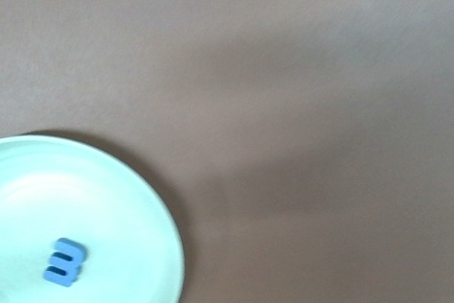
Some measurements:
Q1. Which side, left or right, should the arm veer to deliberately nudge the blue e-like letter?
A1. Left.

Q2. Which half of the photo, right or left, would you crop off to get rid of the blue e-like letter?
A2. Left.

